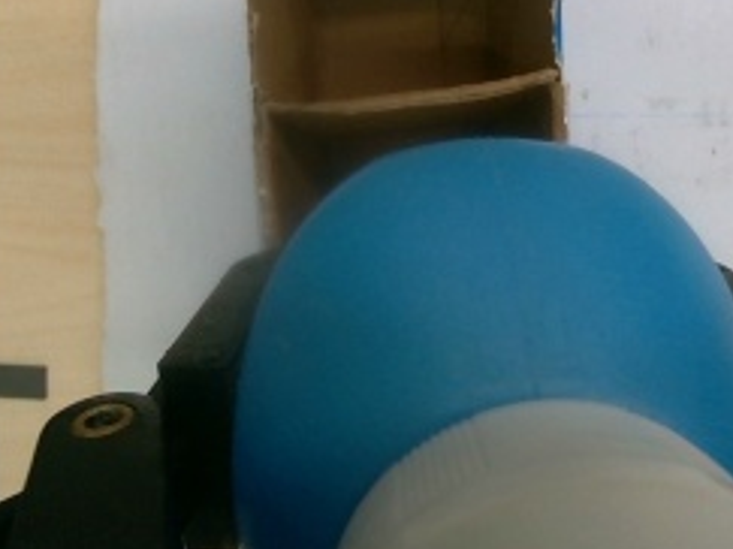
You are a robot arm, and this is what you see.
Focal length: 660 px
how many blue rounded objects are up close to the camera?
just one
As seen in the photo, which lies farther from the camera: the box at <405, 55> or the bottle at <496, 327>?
The box
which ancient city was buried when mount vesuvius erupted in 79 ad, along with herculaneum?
pompeii
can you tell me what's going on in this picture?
a black gripper is around a smooth blue object with a whitish ridged cap, with an open cardboard box with a divider behind it on a white surface.
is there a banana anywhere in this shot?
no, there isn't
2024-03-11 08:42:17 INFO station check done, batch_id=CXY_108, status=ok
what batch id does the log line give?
the batch id in the log is CXY_108.
